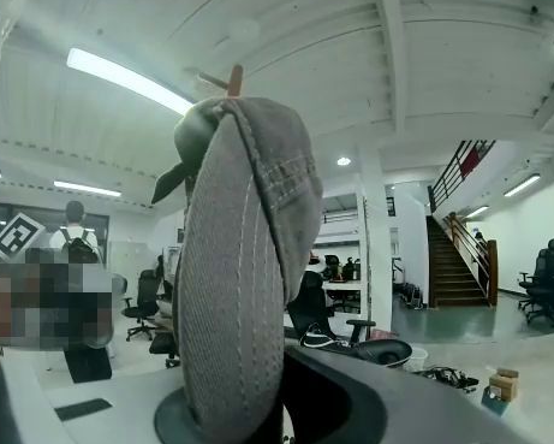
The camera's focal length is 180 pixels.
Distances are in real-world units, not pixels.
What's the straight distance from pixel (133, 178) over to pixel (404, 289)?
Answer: 6.3m
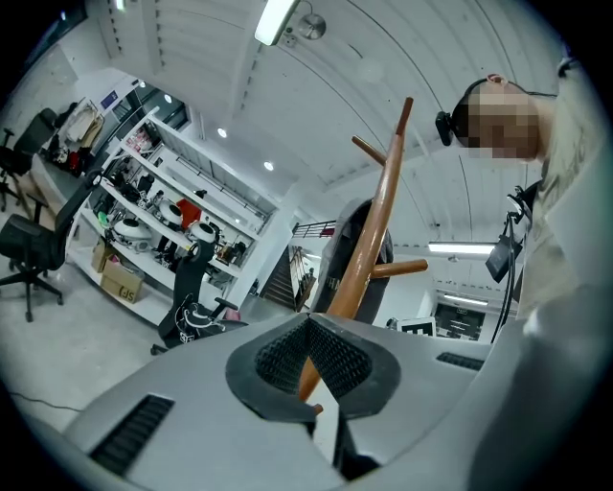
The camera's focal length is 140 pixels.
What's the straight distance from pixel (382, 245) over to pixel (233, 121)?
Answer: 2.6m
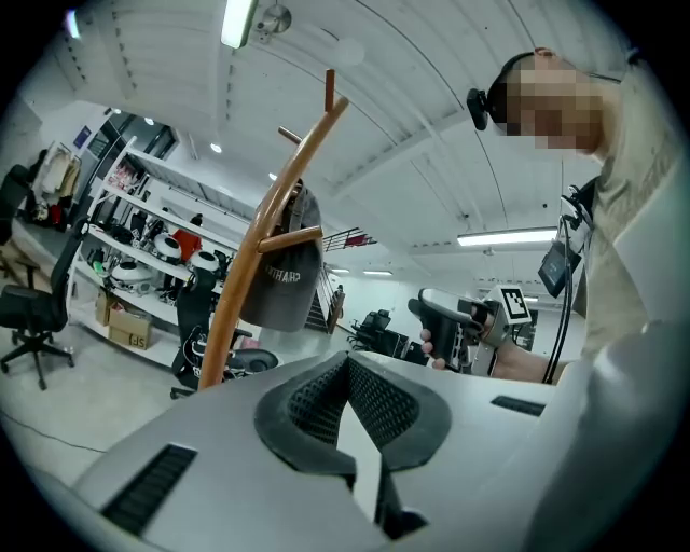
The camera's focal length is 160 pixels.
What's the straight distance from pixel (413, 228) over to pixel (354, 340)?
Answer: 3.4m
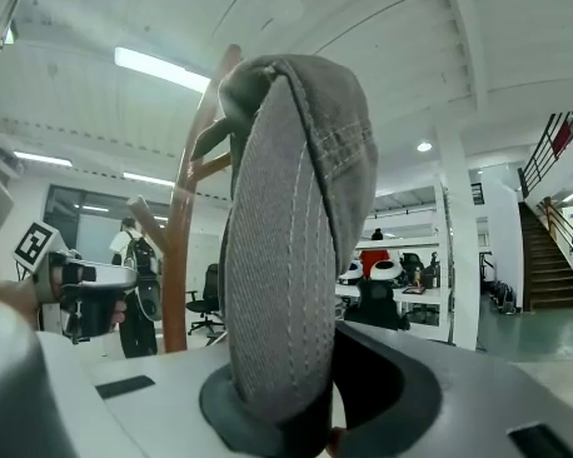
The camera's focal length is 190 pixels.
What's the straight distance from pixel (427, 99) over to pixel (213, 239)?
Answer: 5.3m
